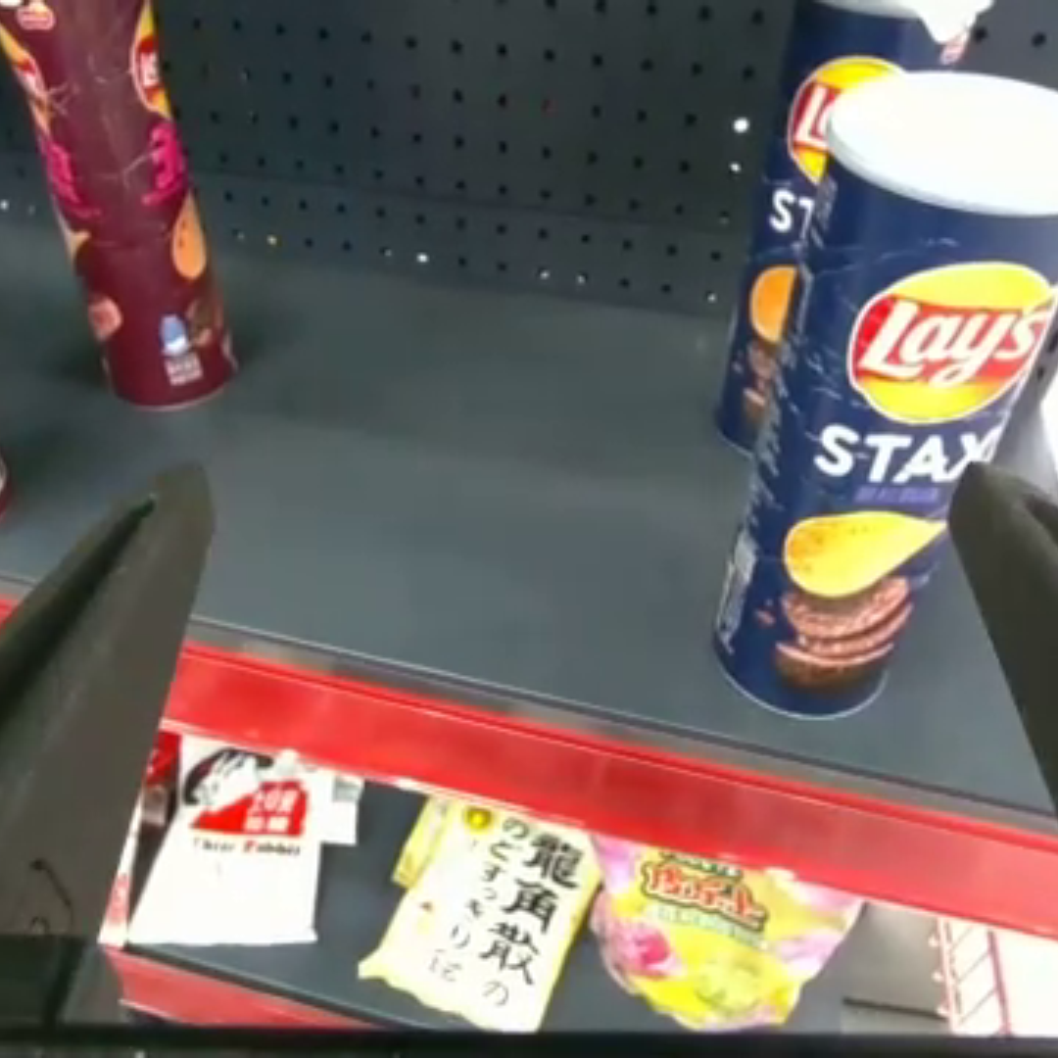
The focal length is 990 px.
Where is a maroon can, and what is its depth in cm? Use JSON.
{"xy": [77, 45], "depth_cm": 37.1}
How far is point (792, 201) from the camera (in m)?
0.384
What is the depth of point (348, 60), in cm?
52.5
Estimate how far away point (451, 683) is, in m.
0.367
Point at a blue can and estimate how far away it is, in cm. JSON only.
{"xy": [868, 54], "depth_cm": 33.7}
